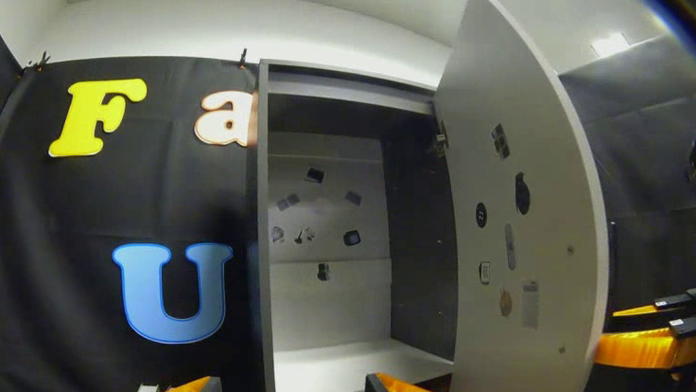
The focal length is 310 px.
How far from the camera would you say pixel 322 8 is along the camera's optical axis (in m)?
1.52

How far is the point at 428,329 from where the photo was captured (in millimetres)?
617

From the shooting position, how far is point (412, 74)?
1607mm

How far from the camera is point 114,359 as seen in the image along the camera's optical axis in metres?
0.52

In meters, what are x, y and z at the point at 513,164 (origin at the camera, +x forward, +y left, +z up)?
(0.444, -0.273, 0.067)

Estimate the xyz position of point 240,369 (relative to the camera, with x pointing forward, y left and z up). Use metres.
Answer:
(0.694, 0.292, -0.565)

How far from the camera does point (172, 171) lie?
0.78m

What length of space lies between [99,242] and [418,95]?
3.040 feet

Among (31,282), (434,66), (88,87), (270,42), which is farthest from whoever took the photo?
(434,66)

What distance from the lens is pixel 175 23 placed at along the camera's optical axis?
1005 mm

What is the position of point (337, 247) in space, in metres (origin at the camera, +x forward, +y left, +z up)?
(0.775, 0.027, -0.151)

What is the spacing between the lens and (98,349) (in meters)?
0.50

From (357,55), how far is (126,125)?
1180mm

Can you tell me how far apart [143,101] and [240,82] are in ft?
1.24

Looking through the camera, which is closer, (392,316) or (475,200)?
(475,200)

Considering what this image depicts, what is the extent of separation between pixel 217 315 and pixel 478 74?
2.998ft

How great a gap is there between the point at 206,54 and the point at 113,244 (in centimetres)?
91.1

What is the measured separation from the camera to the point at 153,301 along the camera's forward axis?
63.7 centimetres

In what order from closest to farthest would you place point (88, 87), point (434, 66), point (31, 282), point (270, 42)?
point (31, 282), point (88, 87), point (270, 42), point (434, 66)

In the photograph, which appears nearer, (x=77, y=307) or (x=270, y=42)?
(x=77, y=307)

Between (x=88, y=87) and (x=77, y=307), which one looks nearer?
(x=77, y=307)

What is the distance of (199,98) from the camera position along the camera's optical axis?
35.95 inches

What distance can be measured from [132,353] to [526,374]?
916 millimetres
